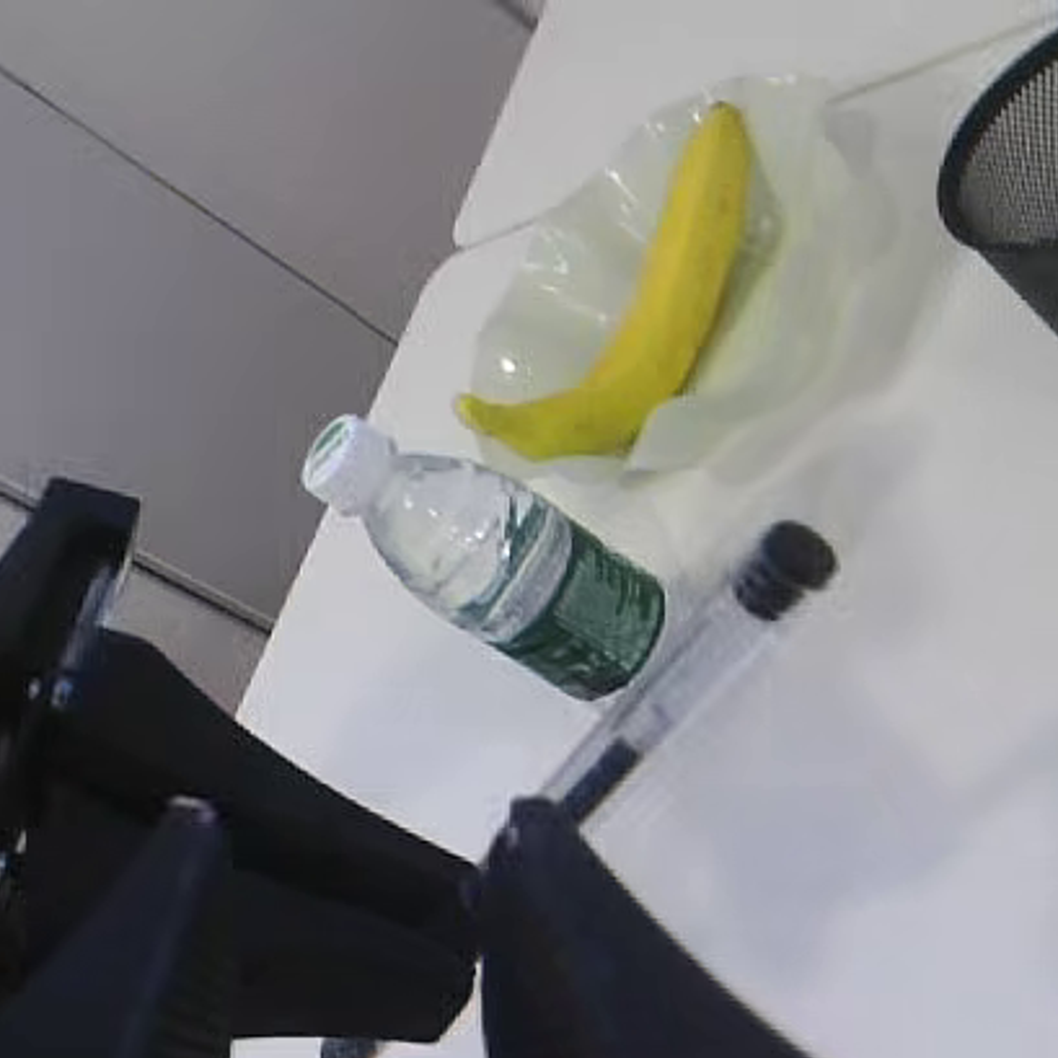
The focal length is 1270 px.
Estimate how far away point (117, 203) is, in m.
1.349
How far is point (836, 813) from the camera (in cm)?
43.1
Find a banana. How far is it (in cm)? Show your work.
Position in the image: (666, 288)
Endpoints: (523, 454), (751, 186)
Size in the image = sqrt((751 - 523)**2 + (454 - 186)**2) = 352 px
Actual size ~ 16.8 cm
Depth = focal length * actual size / size in the image = 1270 * 16.8 / 352 = 60.6 cm
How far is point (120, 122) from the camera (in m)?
1.353
